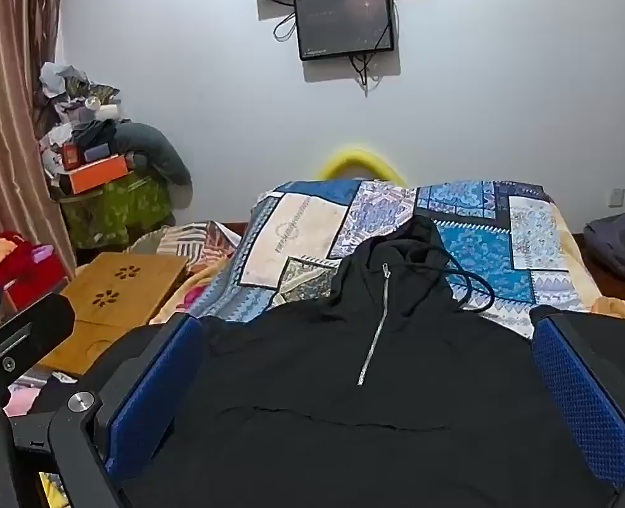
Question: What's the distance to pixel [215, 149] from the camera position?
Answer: 179.7 cm

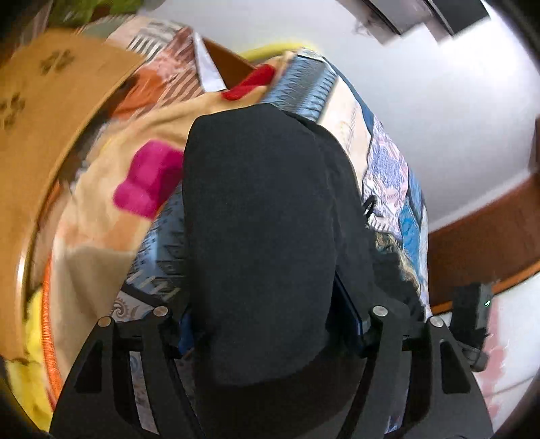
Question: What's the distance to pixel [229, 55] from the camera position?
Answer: 39.4 cm

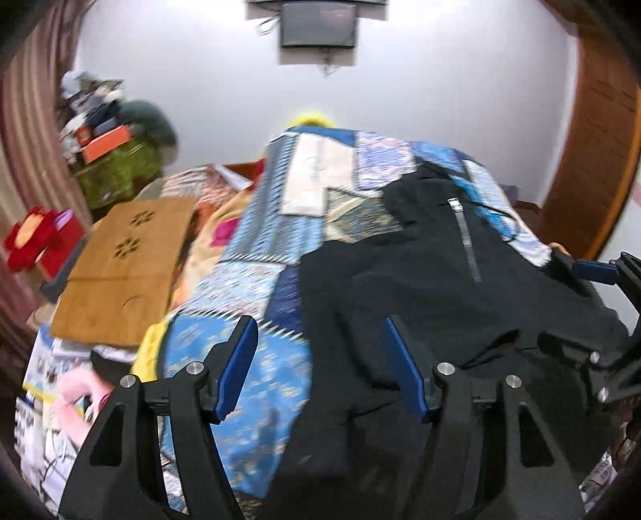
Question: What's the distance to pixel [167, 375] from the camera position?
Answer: 21.5 cm

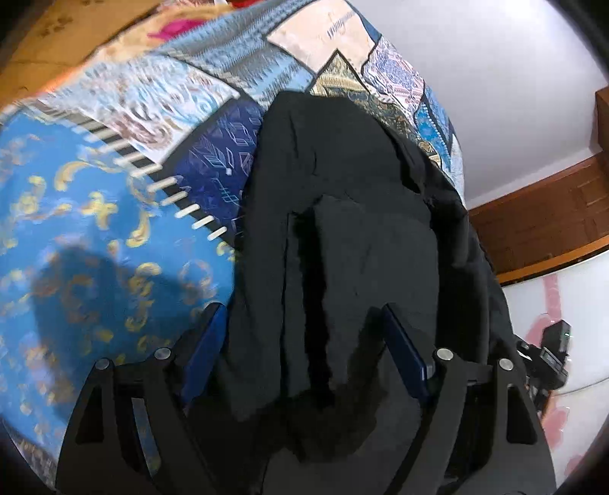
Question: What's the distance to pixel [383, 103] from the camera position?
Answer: 33.2 cm

